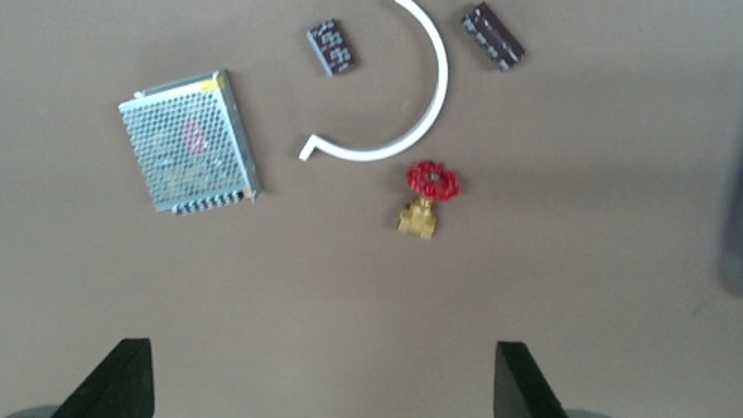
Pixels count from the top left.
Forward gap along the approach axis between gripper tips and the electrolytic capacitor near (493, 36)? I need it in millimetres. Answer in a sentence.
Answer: Measured along the approach axis, the fingertips are short of the electrolytic capacitor near (493, 36) by 373 millimetres.
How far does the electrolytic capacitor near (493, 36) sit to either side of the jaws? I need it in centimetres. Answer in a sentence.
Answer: Seen from the wrist camera, the electrolytic capacitor near (493, 36) is offset from the fingertips by 13.0 centimetres to the right.
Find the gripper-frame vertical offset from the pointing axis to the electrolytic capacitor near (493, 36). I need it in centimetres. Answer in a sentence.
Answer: The up/down move of the end effector in its own frame that lines it up with the electrolytic capacitor near (493, 36) is 13.5 centimetres up.
